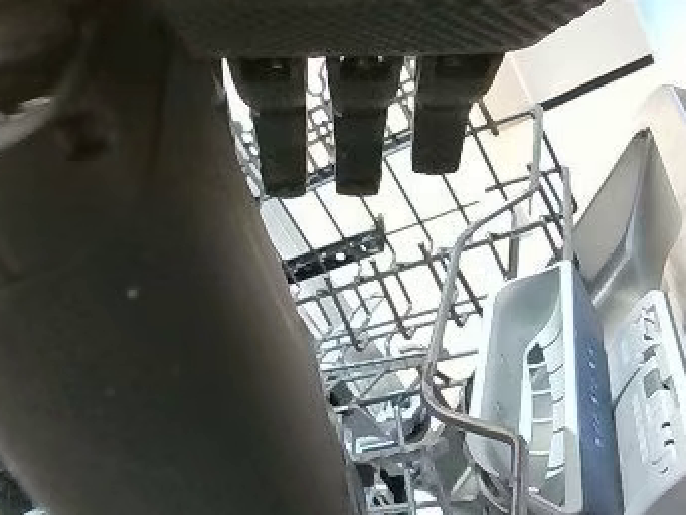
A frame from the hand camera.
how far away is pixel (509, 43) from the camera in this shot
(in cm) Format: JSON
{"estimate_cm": 8.0}
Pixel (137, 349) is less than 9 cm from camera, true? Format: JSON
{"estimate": true}
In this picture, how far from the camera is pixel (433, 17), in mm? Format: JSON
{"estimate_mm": 70}
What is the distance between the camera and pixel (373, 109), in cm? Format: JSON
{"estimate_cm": 13.6}
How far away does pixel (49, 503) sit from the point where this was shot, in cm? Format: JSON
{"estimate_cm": 7.3}
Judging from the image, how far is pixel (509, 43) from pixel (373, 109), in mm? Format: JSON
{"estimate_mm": 58}
